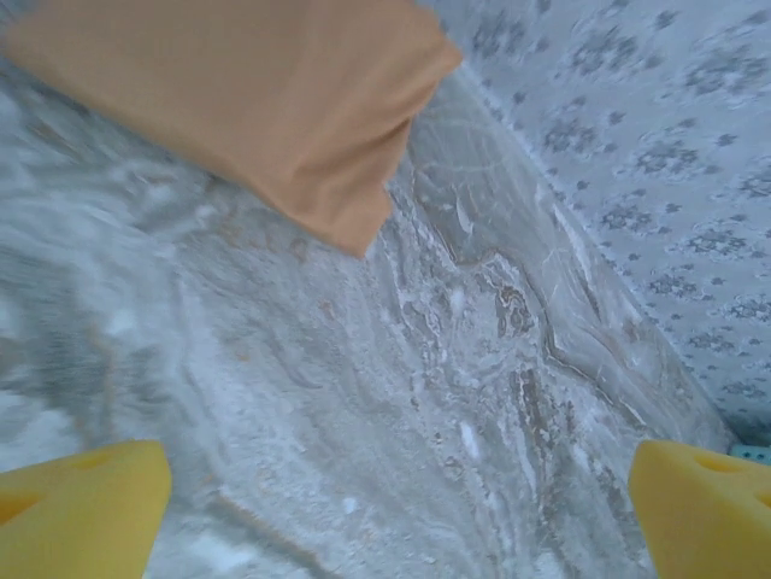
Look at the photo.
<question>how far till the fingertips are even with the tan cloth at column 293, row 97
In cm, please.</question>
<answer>23.4 cm</answer>
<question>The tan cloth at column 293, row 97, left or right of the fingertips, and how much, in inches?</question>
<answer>left by 2.5 in</answer>
